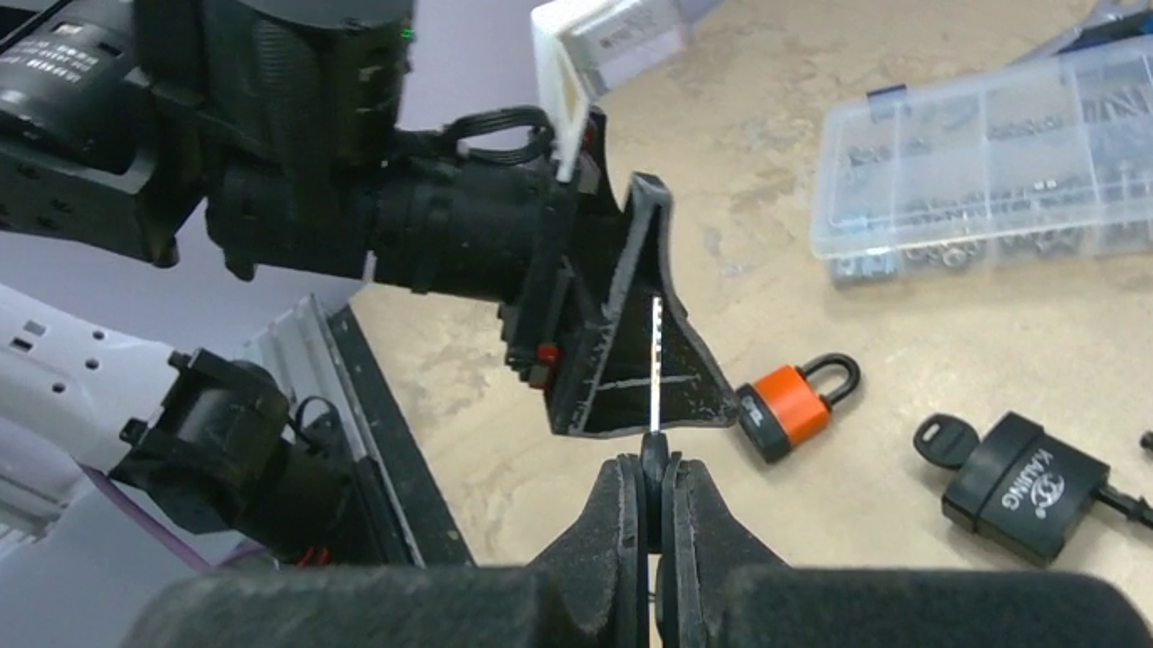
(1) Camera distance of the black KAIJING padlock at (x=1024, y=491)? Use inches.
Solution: 12.1
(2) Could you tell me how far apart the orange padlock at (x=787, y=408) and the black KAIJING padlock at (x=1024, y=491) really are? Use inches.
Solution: 4.8
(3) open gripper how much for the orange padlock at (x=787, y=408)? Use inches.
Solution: 1.6
